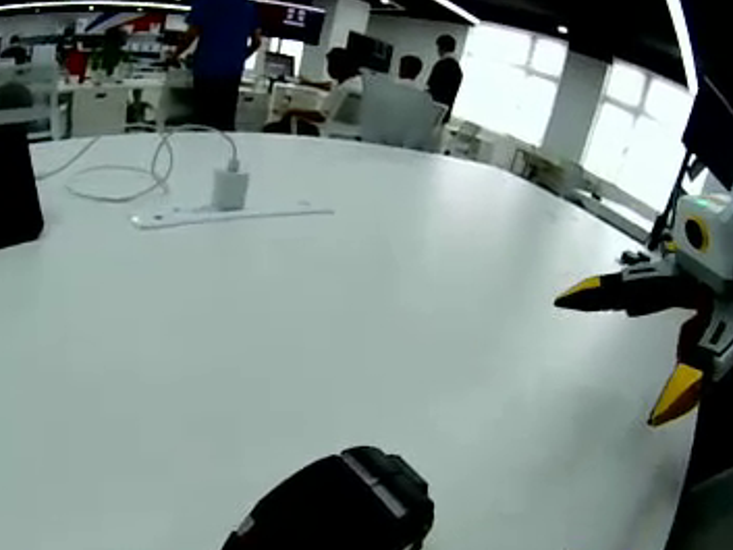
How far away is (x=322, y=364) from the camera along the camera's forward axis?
328mm

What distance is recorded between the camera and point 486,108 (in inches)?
232.71

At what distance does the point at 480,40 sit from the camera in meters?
5.749

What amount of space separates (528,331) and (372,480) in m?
0.392

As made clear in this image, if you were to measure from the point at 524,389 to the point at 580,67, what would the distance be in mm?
5876

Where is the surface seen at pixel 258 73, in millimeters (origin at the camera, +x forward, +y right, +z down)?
(3717, -928, -1897)

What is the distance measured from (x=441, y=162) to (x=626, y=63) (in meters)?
4.769

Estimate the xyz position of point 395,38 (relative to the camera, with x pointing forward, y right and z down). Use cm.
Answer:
(665.4, 58.1, -398.2)

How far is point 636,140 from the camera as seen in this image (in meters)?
4.507

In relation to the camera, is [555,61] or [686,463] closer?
[686,463]

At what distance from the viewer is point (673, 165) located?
4.216 meters

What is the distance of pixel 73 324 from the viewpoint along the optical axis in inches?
11.19

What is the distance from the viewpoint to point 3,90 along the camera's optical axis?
203.0 centimetres

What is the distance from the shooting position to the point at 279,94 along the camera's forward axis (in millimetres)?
3519

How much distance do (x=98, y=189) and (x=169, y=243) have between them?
22.5 cm

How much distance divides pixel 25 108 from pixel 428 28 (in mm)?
5852

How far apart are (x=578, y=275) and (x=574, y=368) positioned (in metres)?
0.393

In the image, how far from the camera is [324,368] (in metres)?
0.322

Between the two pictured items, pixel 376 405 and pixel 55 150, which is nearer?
pixel 376 405

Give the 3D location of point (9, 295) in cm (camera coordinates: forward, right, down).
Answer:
(29.1, -30.4, 0.5)

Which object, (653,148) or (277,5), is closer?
(277,5)

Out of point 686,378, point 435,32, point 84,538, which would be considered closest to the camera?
point 84,538

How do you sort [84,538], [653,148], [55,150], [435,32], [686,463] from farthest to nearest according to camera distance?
1. [435,32]
2. [653,148]
3. [55,150]
4. [686,463]
5. [84,538]
